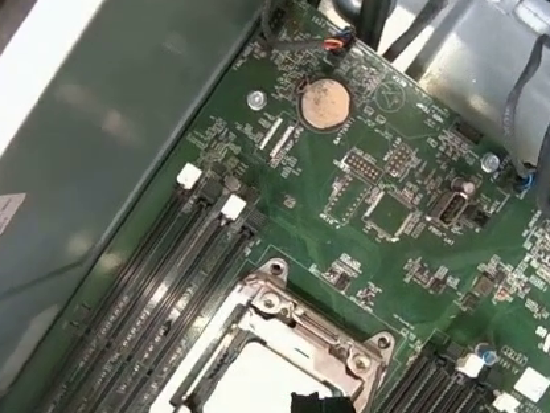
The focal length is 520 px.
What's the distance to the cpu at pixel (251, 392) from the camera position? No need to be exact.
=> 9 inches
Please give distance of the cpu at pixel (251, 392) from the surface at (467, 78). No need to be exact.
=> 7 inches
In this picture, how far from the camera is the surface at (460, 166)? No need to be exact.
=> 9 inches
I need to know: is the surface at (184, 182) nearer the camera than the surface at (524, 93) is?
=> yep
